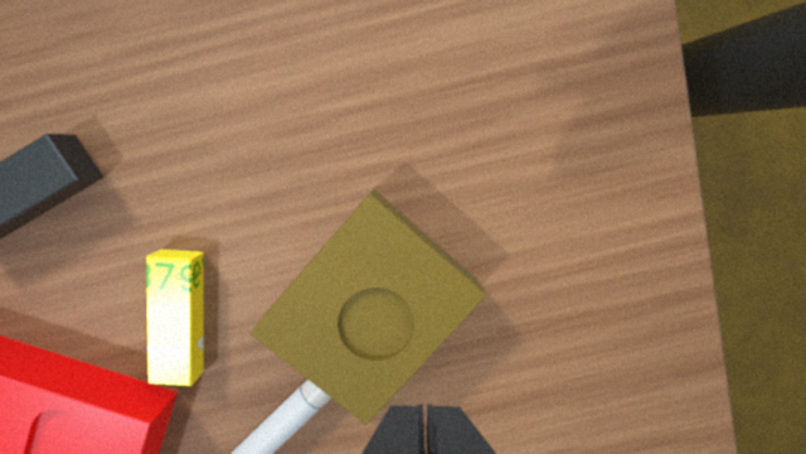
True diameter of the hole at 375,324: 3.5 centimetres
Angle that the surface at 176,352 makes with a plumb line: 90 degrees
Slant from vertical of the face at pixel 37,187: 90 degrees
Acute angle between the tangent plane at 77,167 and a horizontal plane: 89 degrees
